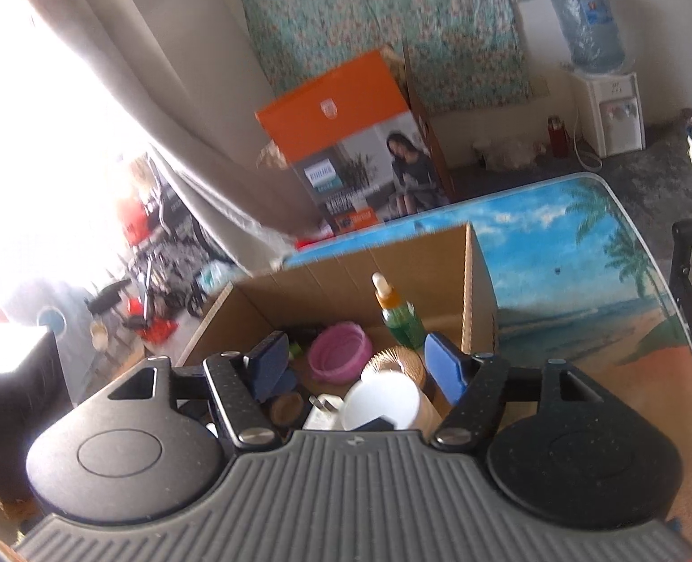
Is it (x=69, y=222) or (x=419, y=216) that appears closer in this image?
(x=419, y=216)

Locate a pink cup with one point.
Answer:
[340,351]

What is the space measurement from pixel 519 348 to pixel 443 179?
0.93 meters

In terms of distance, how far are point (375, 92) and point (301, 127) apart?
26.1 centimetres

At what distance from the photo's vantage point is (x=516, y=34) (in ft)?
3.42

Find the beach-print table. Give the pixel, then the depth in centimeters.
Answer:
(575,264), 31.8 centimeters

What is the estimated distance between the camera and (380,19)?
1193 millimetres

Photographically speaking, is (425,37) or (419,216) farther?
(425,37)

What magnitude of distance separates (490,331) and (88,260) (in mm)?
2542

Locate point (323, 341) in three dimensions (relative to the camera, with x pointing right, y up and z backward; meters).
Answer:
(-0.027, -0.074, -0.410)

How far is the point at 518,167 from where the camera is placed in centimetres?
134.7

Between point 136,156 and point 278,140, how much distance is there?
1839mm

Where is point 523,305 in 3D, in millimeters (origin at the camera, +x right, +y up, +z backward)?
(188, -29, -324)

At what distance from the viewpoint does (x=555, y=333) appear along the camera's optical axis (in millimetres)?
278

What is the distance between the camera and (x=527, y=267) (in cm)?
35.6

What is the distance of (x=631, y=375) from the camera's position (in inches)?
7.94

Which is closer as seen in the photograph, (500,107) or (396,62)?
(396,62)

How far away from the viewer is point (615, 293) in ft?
0.86

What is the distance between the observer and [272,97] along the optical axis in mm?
1580
